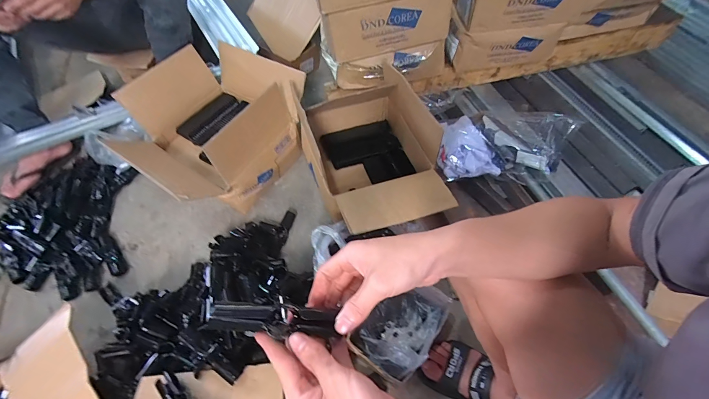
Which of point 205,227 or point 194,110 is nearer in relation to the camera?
point 205,227

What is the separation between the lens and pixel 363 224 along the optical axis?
28.15 inches

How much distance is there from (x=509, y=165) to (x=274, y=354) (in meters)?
0.809

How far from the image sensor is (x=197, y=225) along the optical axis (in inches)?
35.66

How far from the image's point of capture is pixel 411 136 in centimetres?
89.9

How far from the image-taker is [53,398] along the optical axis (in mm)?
560

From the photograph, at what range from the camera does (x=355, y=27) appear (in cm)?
78.4

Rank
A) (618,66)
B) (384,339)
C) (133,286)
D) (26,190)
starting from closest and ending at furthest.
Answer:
(384,339)
(133,286)
(26,190)
(618,66)

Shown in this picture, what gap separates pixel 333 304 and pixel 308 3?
1.064 metres

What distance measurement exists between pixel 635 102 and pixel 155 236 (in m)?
1.506

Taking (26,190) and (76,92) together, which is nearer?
(26,190)

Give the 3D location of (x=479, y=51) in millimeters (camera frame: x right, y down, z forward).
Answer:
(356, -422, 932)

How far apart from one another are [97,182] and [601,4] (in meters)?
1.526

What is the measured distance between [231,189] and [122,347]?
1.343 feet

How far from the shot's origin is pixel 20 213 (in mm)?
883

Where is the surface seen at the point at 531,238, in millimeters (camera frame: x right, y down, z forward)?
(188, 42, 349)

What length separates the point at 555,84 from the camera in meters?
1.091

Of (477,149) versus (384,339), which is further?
(477,149)

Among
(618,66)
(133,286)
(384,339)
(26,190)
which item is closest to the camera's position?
(384,339)

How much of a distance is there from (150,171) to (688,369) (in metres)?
0.888

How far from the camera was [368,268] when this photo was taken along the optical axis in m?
0.324

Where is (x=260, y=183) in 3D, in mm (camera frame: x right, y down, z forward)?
(-261, -44, 907)

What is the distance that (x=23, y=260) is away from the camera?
32.39 inches
